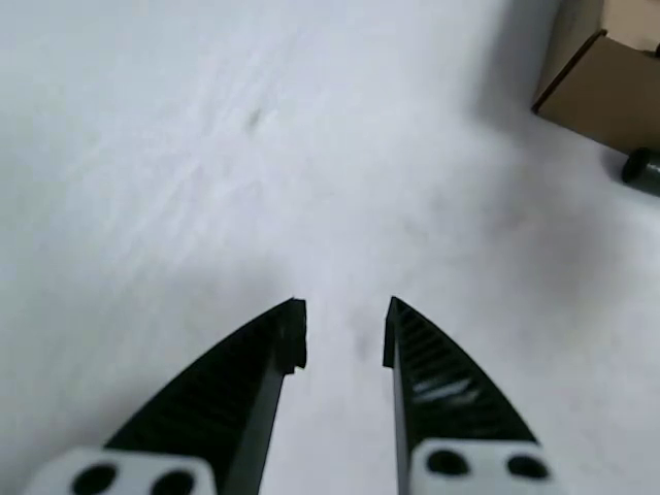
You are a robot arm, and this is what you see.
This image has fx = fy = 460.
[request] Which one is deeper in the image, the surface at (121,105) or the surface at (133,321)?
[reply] The surface at (121,105) is farther.
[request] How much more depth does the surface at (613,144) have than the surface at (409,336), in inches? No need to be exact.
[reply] Around 5 inches, I think.
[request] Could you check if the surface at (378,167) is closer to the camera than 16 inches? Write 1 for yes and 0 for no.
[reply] 1
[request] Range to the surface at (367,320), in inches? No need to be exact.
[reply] It's 7 inches away.
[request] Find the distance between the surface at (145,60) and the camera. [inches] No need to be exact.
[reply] Somewhere near 8 inches.
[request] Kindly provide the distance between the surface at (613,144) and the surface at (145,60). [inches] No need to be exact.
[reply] I get 9 inches.
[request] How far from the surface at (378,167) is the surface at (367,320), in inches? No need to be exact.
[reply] About 3 inches.
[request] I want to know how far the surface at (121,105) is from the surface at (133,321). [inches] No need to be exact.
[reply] My estimate is 4 inches.
